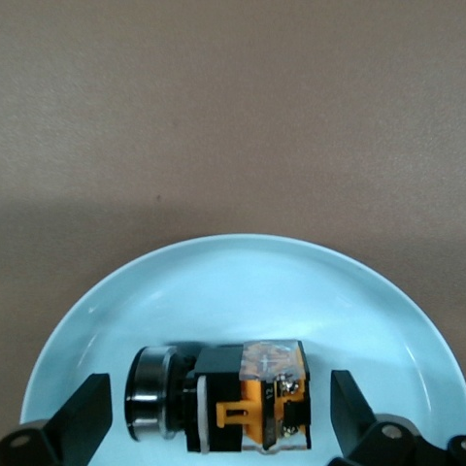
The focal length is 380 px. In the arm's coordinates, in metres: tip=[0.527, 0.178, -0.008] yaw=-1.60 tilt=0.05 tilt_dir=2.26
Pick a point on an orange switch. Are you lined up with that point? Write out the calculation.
Orange switch: at (245, 399)
Spot straight below the gripper: (223, 379)
Gap right in the picture ≈ 0.011 m
Gap up in the picture ≈ 0.008 m (as if seen from straight overhead; perspective puts the point's pixel below the landing spot)
Picture right, in the arm's axes = (cos(yaw), sin(yaw)) = (cos(-1.60), sin(-1.60)) = (-0.029, -1.000)
Picture up, in the arm's axes = (-sin(yaw), cos(yaw)) = (1.000, -0.029)
Move = gap right × picture right + gap up × picture up = 0.011 × (-0.029, -1.000) + 0.008 × (1.000, -0.029) = (0.008, -0.011) m
Target = tip + move = (0.527, 0.178) + (0.008, -0.011) = (0.535, 0.167) m
Distance to move = √(0.008² + (-0.011)²) = 0.014 m
Lined up (within 0.02 m)? 0.014 < 0.02, so yes
